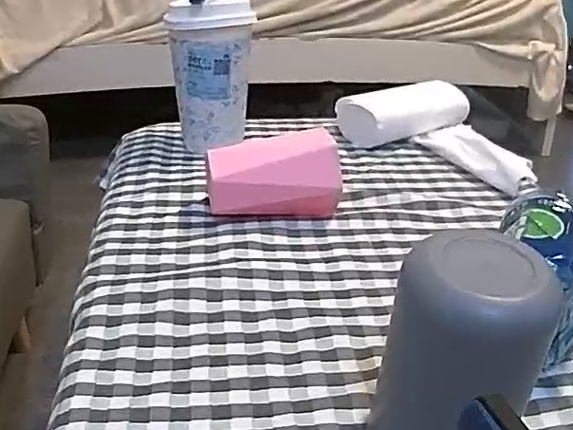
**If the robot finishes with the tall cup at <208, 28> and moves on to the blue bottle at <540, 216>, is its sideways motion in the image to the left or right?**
Right

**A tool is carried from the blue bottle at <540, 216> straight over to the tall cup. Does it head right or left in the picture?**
Left

